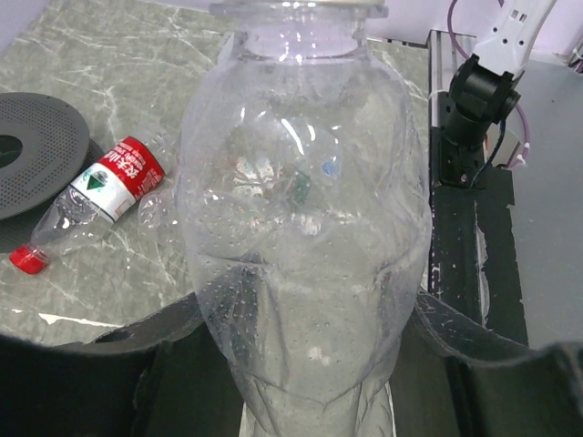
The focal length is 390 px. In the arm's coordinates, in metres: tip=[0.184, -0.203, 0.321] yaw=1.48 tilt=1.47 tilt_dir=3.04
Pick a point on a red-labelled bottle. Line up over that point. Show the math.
Red-labelled bottle: at (91, 195)
Going straight down, the gripper lands at: (310, 399)
Error right in the image ≈ -0.263 m
Error up in the image ≈ 0.201 m
Image right, in the arm's axes = (cos(yaw), sin(yaw)) = (cos(1.48), sin(1.48)) = (0.091, 0.996)
Image up, in the arm's axes = (-sin(yaw), cos(yaw)) = (-0.996, 0.091)
Move = error right × image right + error up × image up = -0.263 × (0.091, 0.996) + 0.201 × (-0.996, 0.091) = (-0.224, -0.244) m
New position = tip + move = (0.184, -0.203) + (-0.224, -0.244) = (-0.040, -0.447) m
Distance to move = √((-0.224)² + (-0.244)²) = 0.331 m
Lined up already (within 0.02 m)? 0.331 ≥ 0.02, so no
